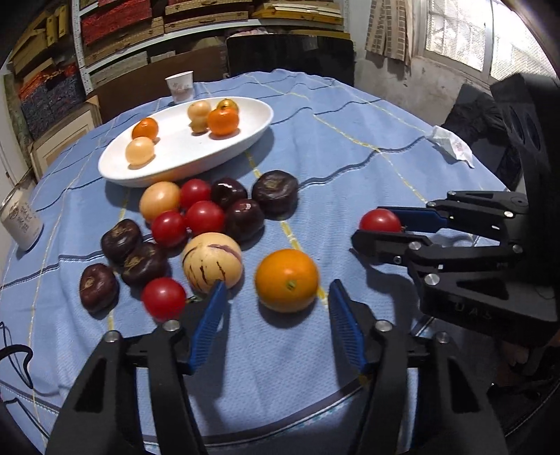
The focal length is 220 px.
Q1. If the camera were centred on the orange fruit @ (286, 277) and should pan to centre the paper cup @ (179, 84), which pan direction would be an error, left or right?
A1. right

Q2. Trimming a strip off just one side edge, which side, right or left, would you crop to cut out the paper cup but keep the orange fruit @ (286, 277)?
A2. left

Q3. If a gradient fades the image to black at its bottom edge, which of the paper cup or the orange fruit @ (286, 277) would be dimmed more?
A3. the orange fruit

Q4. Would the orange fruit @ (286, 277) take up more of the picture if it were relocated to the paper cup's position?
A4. no

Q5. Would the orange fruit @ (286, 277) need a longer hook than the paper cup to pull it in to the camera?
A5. no

